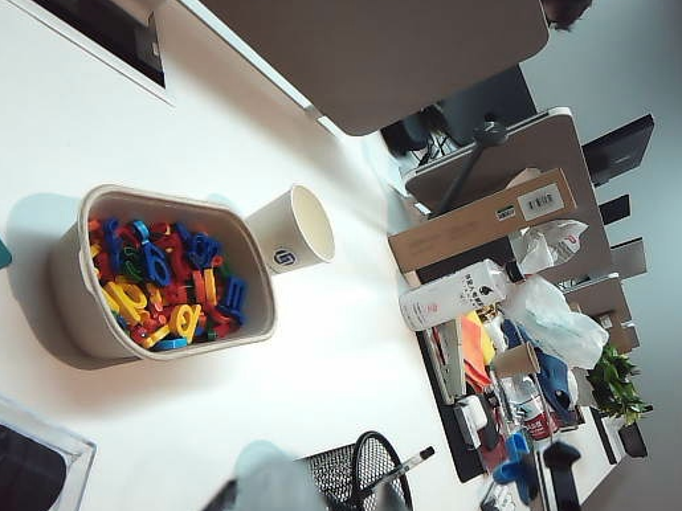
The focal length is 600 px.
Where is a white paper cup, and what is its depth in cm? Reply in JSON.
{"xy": [293, 231], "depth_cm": 50.0}
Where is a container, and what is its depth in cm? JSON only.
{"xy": [93, 326], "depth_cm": 33.7}
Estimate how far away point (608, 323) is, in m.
3.010
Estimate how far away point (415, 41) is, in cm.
75.6
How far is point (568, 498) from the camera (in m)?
0.227
